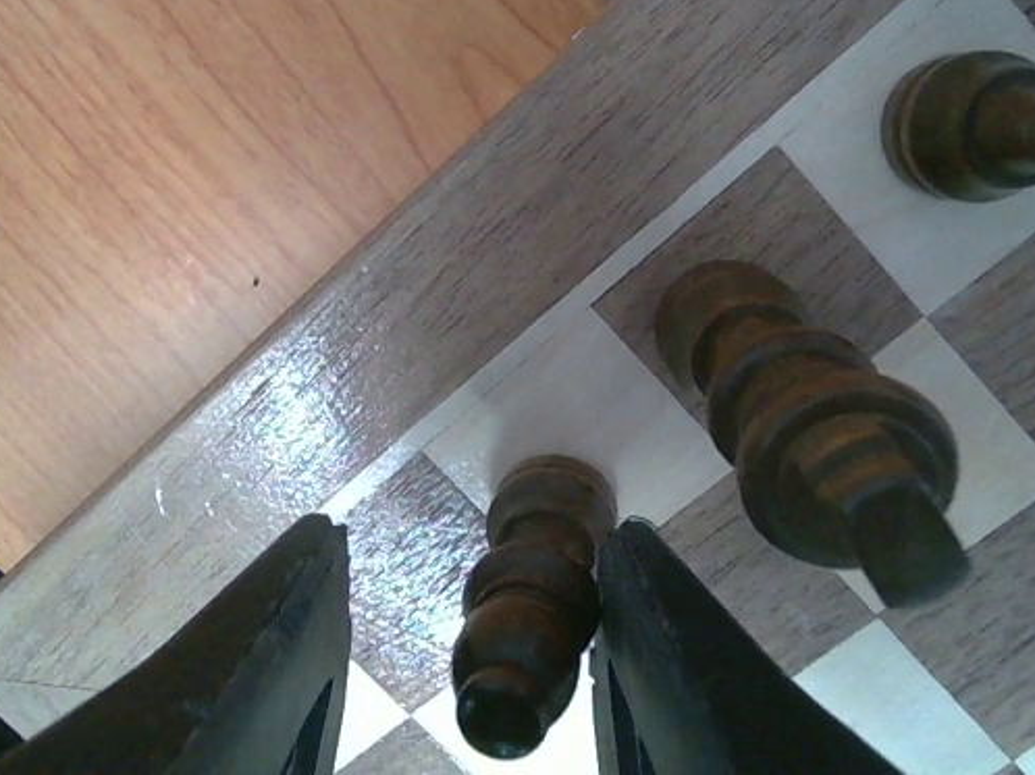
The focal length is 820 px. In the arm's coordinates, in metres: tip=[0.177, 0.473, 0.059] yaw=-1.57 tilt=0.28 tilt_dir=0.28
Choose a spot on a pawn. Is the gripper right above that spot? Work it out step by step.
Pawn: pixel (979, 125)
Spot straight below the gripper: (479, 563)
Error right in the picture ≈ 0.051 m
Error up in the picture ≈ 0.051 m
Picture right, in the arm's axes = (cos(yaw), sin(yaw)) = (cos(-1.57), sin(-1.57)) = (0.001, -1.000)
Picture up, in the arm's axes = (-sin(yaw), cos(yaw)) = (1.000, 0.001)
Move = error right × picture right + error up × picture up = 0.051 × (0.001, -1.000) + 0.051 × (1.000, 0.001) = (0.051, -0.051) m
Target = tip + move = (0.177, 0.473) + (0.051, -0.051) = (0.228, 0.422) m
Distance to move = √(0.051² + (-0.051)²) = 0.072 m
Lined up (within 0.02 m)? 0.072 ≥ 0.02, so no
